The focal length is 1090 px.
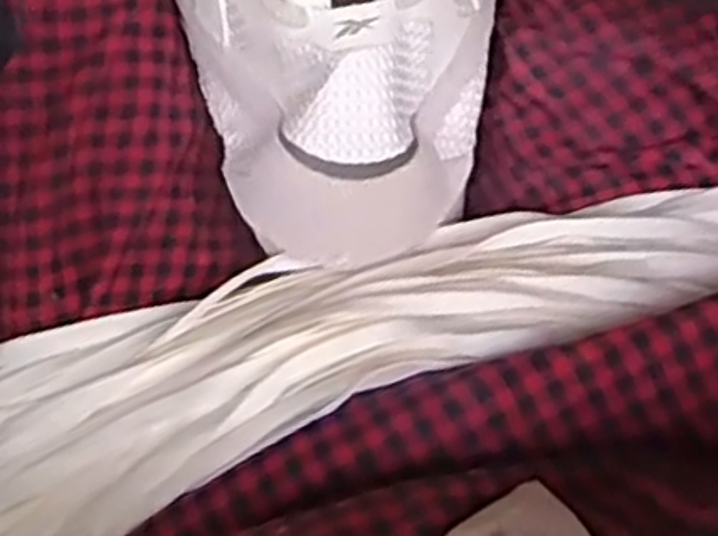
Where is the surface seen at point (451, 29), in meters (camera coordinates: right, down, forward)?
(0.034, -0.087, 0.397)

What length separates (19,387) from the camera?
392mm

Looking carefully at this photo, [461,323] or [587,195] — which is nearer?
[461,323]

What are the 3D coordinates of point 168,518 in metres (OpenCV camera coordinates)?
(-0.060, 0.080, 0.344)

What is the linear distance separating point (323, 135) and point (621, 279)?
114 millimetres

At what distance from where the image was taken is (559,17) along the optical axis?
0.408 meters

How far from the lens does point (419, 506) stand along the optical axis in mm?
297

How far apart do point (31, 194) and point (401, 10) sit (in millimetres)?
150

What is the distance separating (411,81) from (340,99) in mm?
32

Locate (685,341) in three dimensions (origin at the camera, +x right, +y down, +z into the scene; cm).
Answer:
(10.2, 2.3, 34.2)

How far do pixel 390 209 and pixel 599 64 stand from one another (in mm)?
99

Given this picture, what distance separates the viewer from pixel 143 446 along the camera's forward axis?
14.85 inches

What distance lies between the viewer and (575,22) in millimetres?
404

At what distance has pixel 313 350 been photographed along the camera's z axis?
1.200 feet

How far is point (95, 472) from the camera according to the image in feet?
1.252

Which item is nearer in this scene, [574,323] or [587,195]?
[574,323]

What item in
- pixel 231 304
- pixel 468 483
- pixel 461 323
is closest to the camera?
pixel 468 483

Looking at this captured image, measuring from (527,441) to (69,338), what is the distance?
0.563 feet

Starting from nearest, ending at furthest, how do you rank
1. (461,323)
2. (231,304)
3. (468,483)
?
(468,483) < (461,323) < (231,304)

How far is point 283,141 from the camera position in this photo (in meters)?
0.379

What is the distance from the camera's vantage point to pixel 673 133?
1.360 feet

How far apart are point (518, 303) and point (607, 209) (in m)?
0.066
